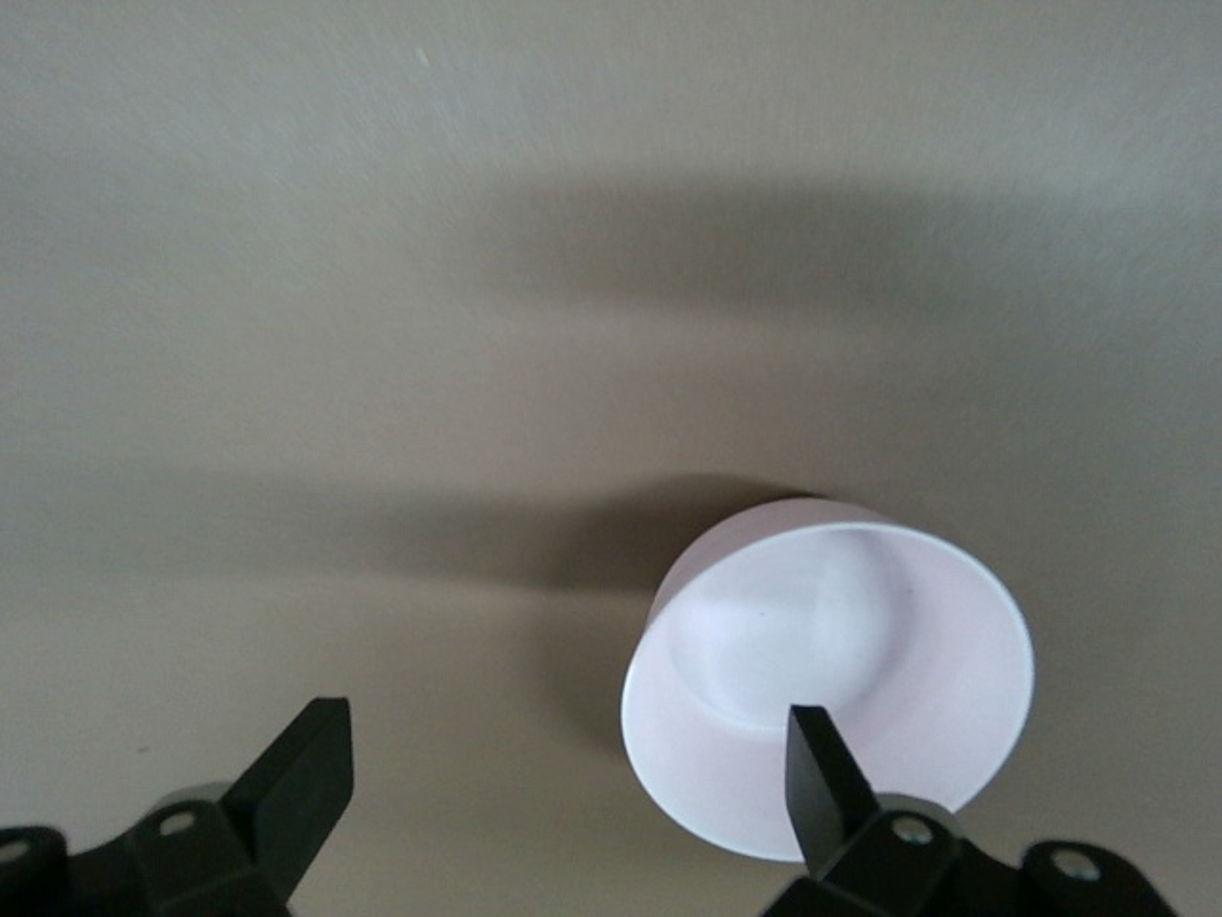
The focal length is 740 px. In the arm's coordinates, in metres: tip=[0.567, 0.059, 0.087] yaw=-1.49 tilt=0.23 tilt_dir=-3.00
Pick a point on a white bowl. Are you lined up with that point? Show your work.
White bowl: pixel (833, 606)
Going straight down, the gripper lands at: (581, 571)
Error right in the picture ≈ 0.086 m
Error up in the picture ≈ -0.016 m
Picture right, in the arm's axes = (cos(yaw), sin(yaw)) = (cos(-1.49), sin(-1.49)) = (0.081, -0.997)
Picture up, in the arm's axes = (-sin(yaw), cos(yaw)) = (0.997, 0.081)
Move = error right · picture right + error up · picture up = 0.086 · (0.081, -0.997) + (-0.016) · (0.997, 0.081) = (-0.009, -0.087) m
Target = tip + move = (0.567, 0.059) + (-0.009, -0.087) = (0.558, -0.028) m
Distance to move = √((-0.009)² + (-0.087)²) = 0.087 m
Lined up (within 0.02 m)? 0.087 ≥ 0.02, so no
